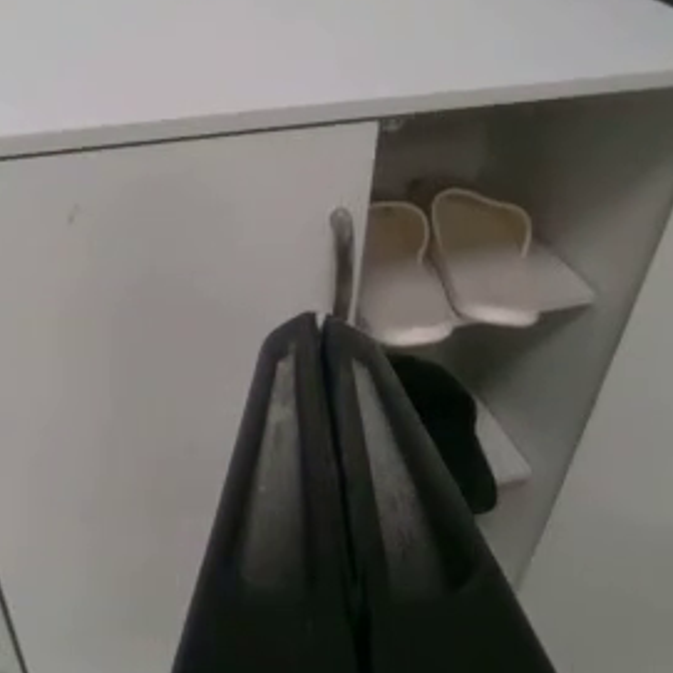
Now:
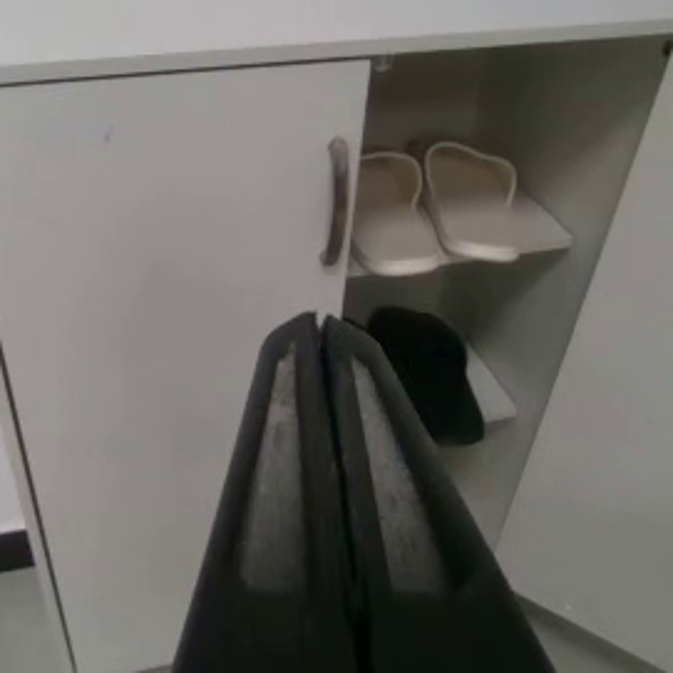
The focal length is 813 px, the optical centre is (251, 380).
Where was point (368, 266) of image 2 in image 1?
[373, 334]
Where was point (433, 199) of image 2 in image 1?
[441, 253]
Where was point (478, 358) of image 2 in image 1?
[489, 415]
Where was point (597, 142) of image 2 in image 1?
[625, 192]
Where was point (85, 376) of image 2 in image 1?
[55, 474]
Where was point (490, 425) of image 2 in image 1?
[502, 488]
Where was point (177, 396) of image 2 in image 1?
[161, 489]
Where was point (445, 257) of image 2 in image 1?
[457, 320]
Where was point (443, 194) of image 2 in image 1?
[451, 247]
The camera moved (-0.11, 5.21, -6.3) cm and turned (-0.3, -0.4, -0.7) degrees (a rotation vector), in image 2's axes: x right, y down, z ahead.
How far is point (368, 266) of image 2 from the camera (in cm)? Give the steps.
Same point in image 1: (373, 334)
Lens distortion: small
Without the rotation = (373, 334) rotated by (0.3, 0.4, 0.7) degrees = (379, 331)
Parallax in y = 331 - 266 = 65 px
Pixels from centre = 331 - 380 = -49 px
Depth = (focal length * move down - pixels from centre * move ahead) / parallax = (813 * 5.21 - (-49) * (-6.3)) / 65 = (4235.73 - 308.7) / 65 = 3927.03 / 65 = 60.4 cm
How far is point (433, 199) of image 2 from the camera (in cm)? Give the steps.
Same point in image 1: (441, 253)
Lens distortion: small
Without the rotation = (441, 253) rotated by (0.3, 0.4, 0.7) degrees = (449, 251)
Parallax in y = 251 - 199 = 52 px
Pixels from centre = 251 - 380 = -129 px
Depth = (focal length * move down - pixels from centre * move ahead) / parallax = (813 * 5.21 - (-129) * (-6.3)) / 52 = (4235.73 - 812.7) / 52 = 3423.03 / 52 = 65.8 cm
